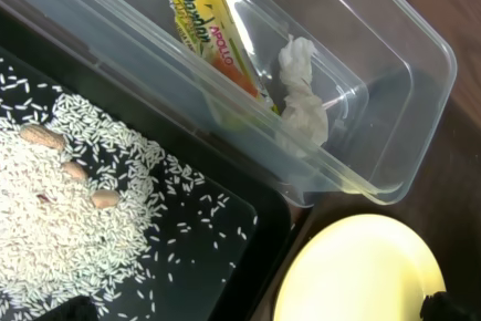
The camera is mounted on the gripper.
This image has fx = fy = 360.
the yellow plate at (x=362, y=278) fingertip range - 264 millimeters
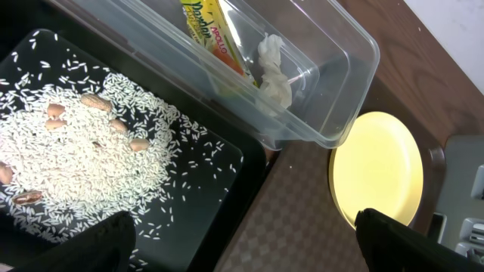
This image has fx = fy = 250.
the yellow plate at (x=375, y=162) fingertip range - 351 millimeters
